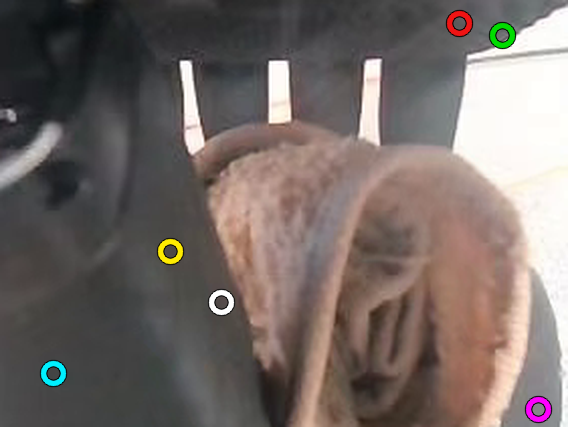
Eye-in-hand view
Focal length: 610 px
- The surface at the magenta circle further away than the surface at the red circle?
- Yes.
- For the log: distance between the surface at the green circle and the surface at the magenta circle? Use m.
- 0.088 meters.
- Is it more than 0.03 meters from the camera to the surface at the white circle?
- Yes.
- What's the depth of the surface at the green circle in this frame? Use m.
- 0.071 meters.
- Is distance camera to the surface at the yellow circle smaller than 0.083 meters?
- Yes.
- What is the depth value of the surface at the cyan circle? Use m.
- 0.058 meters.
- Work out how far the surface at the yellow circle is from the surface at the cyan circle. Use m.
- 0.016 meters.
